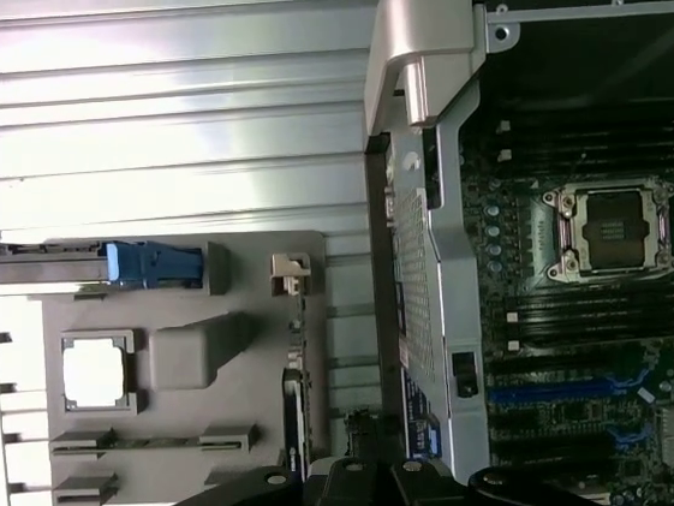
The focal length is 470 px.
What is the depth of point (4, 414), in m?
0.371
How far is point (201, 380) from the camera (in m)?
0.225
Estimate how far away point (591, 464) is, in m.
0.356
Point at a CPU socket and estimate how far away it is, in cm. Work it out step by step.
Pixel: (610, 221)
Edge pixels: (557, 234), (669, 227)
Size in the image = √((669 - 557)² + (234 - 227)²) = 112 px
Physical size ≈ 8.4 cm
Depth = focal length · physical size / size in the image = 470 · 8.4 / 112 = 35.2 cm
